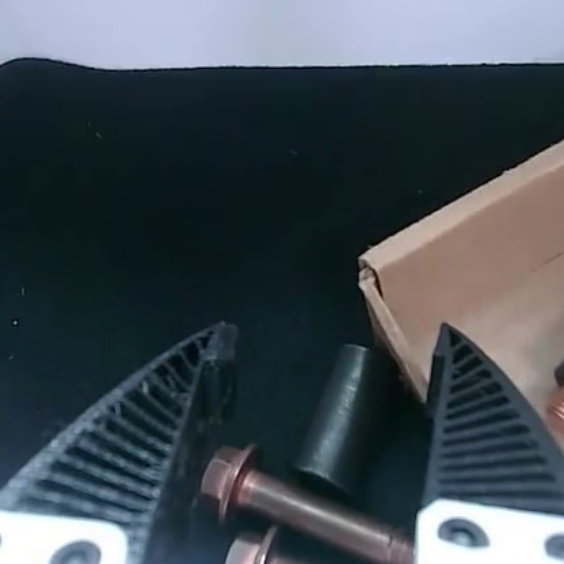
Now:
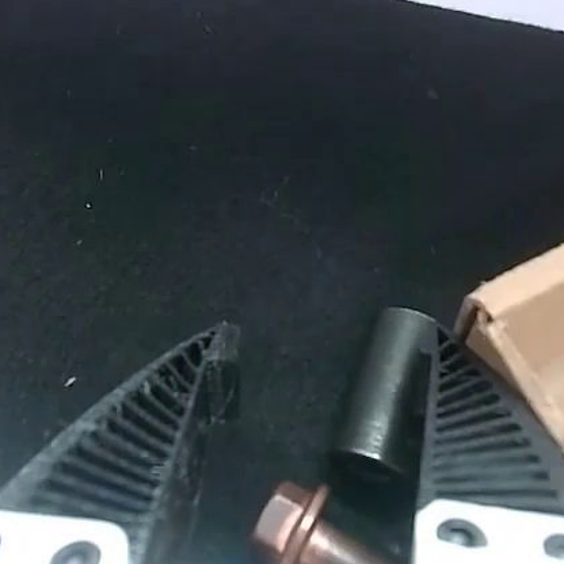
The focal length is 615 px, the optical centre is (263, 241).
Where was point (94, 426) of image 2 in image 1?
on the gripper
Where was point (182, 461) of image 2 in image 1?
on the gripper
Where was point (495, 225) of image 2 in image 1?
hidden
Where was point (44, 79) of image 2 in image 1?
out of view
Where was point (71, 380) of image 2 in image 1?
hidden
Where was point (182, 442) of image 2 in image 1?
on the gripper
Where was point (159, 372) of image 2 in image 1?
on the gripper
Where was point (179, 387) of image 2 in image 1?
on the gripper
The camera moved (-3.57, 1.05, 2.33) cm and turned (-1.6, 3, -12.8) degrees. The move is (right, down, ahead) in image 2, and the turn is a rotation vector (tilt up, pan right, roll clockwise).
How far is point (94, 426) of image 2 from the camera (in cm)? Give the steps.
Match in image 1: it moves with the camera, so can't triangulate
Estimated depth ≈ 9.5 cm
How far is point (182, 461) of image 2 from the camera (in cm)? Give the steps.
Match in image 1: it moves with the camera, so can't triangulate
Estimated depth ≈ 9.7 cm
